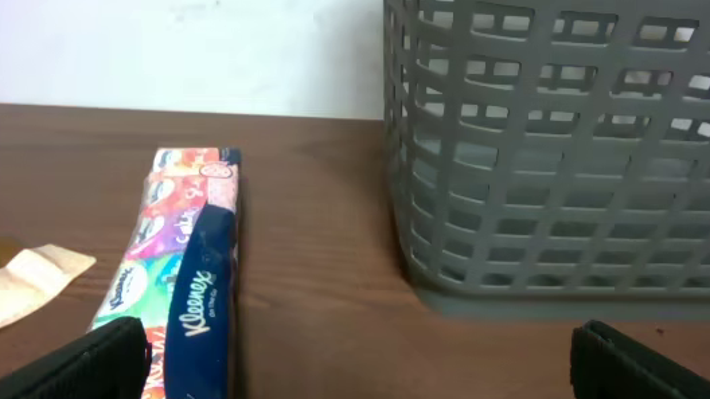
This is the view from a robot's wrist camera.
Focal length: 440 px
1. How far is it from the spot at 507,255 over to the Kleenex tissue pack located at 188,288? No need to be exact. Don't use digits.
one hundred ninety-four millimetres
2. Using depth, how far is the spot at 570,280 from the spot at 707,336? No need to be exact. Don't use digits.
one hundred thirty-four millimetres
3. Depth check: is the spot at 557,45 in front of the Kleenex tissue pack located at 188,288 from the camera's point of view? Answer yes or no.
yes
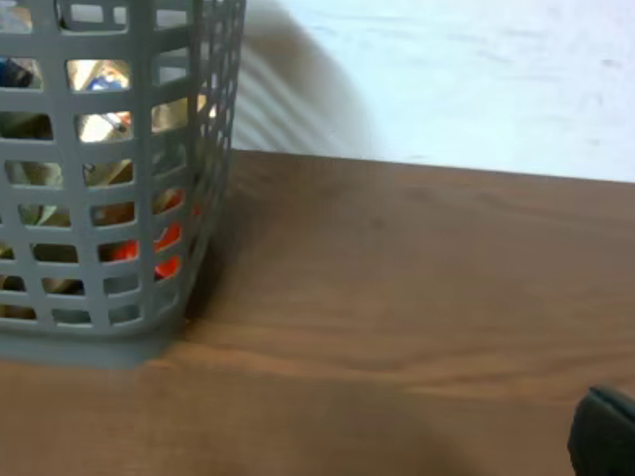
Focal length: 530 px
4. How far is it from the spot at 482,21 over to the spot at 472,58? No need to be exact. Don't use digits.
thirty-seven millimetres
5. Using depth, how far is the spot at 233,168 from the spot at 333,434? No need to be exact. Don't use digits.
three hundred sixty-two millimetres
